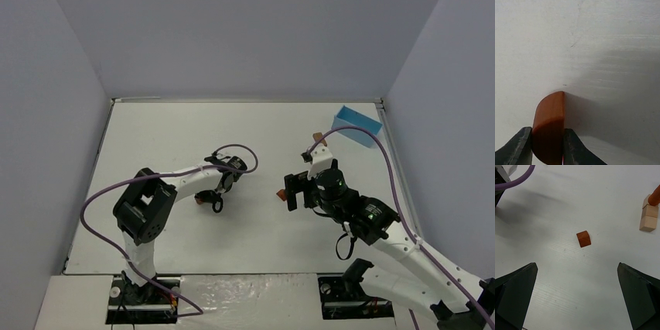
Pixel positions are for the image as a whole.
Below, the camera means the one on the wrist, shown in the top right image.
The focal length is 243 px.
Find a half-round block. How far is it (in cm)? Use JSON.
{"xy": [549, 129], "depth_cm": 13.3}
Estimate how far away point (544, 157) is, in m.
0.143
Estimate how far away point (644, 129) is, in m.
0.133
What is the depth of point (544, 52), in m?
0.141
